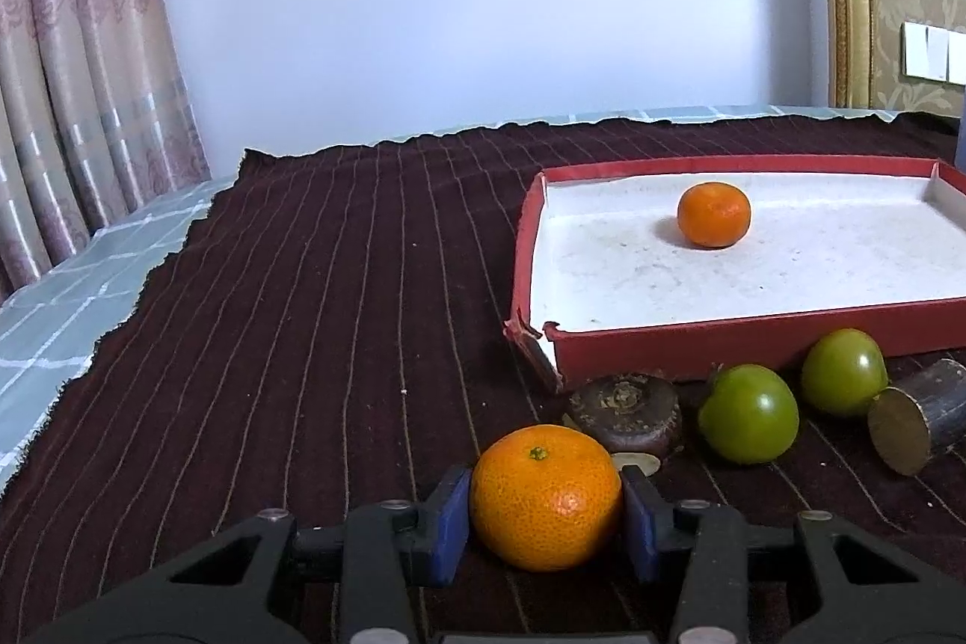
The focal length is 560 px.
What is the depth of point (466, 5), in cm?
81.4
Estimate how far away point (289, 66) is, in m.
0.89
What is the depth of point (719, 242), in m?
0.31
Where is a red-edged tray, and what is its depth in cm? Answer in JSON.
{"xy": [901, 249], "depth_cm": 29.2}
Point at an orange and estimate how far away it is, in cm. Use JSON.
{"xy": [543, 485], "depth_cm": 12.5}
